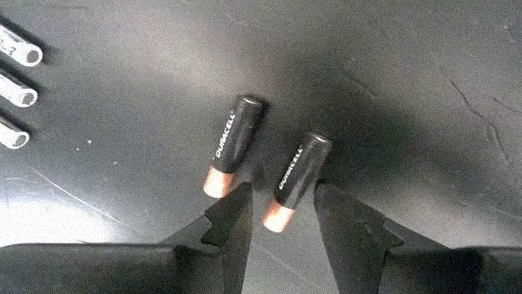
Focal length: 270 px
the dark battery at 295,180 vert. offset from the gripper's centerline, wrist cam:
up: 0.8 centimeters
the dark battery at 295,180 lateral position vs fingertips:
right: 0.3 centimeters
